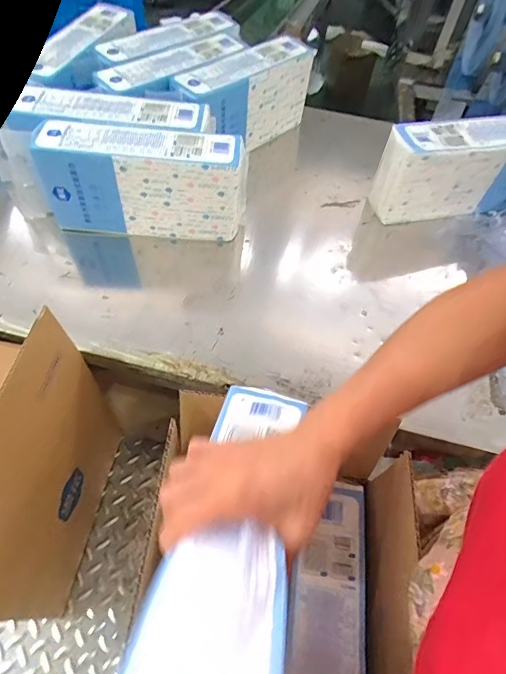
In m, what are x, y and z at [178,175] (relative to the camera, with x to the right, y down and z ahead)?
(-0.113, -0.246, 0.642)

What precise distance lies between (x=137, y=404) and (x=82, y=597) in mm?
573

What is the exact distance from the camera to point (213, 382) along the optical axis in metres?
0.61

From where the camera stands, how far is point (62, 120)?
2.171 ft

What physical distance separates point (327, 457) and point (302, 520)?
48 mm

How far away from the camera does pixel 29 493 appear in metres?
0.54

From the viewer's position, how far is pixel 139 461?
867mm

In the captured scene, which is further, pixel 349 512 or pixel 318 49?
pixel 318 49

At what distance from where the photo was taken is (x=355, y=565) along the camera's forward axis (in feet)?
1.68

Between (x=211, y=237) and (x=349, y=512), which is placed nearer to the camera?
(x=349, y=512)

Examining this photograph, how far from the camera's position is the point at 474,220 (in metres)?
0.81

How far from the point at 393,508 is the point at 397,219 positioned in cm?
52.6

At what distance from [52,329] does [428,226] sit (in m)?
0.68

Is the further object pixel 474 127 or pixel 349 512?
pixel 474 127

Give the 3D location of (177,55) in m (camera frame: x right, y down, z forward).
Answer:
(-0.139, -0.518, 0.775)

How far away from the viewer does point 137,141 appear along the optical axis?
64.5 cm

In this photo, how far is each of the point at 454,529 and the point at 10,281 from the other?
0.69m

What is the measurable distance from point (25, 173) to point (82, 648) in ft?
2.62

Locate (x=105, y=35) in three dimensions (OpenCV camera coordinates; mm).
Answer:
(-287, -585, 817)

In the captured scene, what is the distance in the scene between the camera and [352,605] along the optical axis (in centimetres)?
48.9

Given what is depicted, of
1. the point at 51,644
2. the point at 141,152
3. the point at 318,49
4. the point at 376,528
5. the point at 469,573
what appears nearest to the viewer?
the point at 469,573

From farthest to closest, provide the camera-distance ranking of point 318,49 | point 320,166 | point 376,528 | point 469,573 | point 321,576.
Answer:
point 318,49 > point 320,166 > point 376,528 > point 321,576 > point 469,573

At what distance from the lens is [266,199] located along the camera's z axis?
0.96 m
